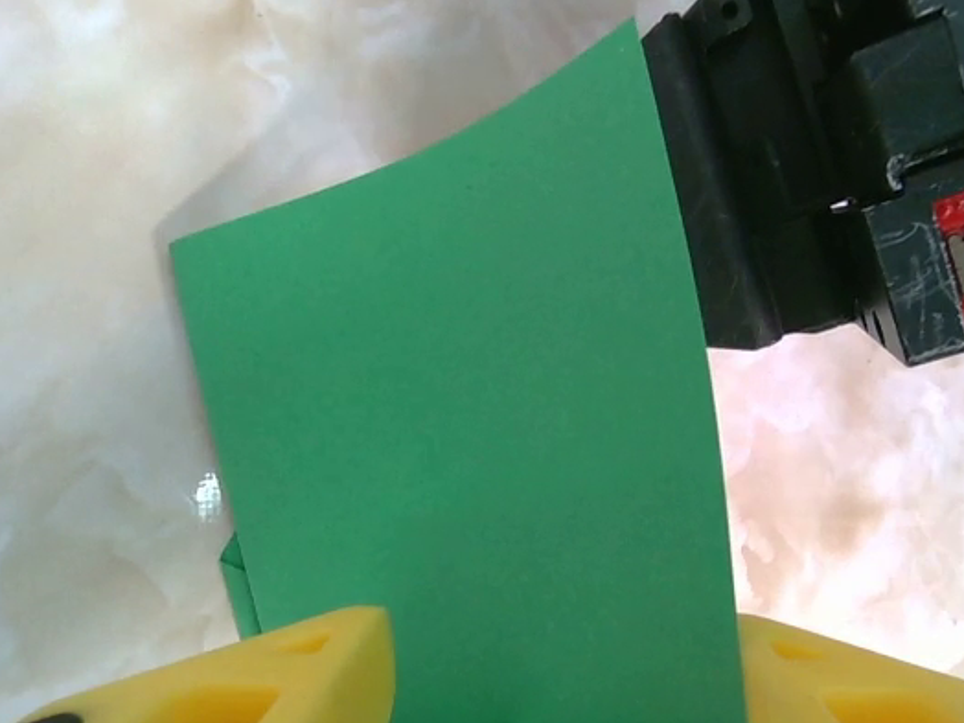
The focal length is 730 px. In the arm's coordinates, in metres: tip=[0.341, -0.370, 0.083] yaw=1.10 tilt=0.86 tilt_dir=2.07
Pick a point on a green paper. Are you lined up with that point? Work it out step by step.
Green paper: pixel (449, 346)
Going straight down, the gripper lands at: (551, 645)
Error right in the picture ≈ -0.013 m
Error up in the picture ≈ 0.041 m
Picture right, in the arm's axes = (cos(yaw), sin(yaw)) = (cos(1.10), sin(1.10)) = (0.454, 0.891)
Picture up, in the arm's axes = (-sin(yaw), cos(yaw)) = (-0.891, 0.454)
Move = error right · picture right + error up · picture up = -0.013 · (0.454, 0.891) + 0.041 · (-0.891, 0.454) = (-0.042, 0.007) m
Goal = tip + move = (0.341, -0.370) + (-0.042, 0.007) = (0.299, -0.363) m
Distance to move = √((-0.042)² + 0.007²) = 0.043 m
Lined up (within 0.02 m)? 0.043 ≥ 0.02, so no
